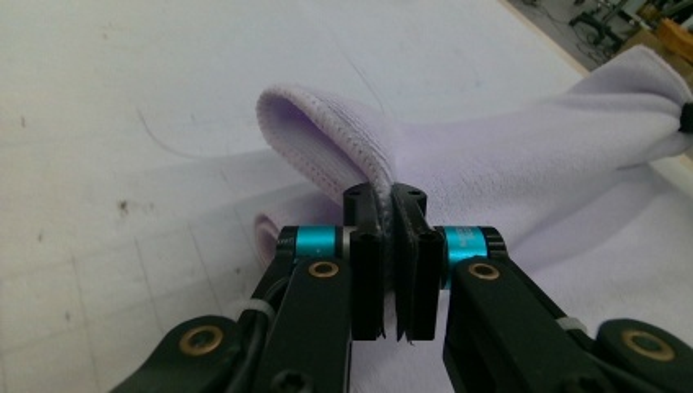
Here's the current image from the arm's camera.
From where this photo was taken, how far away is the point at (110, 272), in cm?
12.5 cm
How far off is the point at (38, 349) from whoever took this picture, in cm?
10.6 cm
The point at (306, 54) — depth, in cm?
24.5 cm
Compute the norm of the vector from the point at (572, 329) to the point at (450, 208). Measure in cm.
10.9 cm
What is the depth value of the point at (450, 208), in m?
0.167 m
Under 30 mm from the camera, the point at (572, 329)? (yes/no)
no
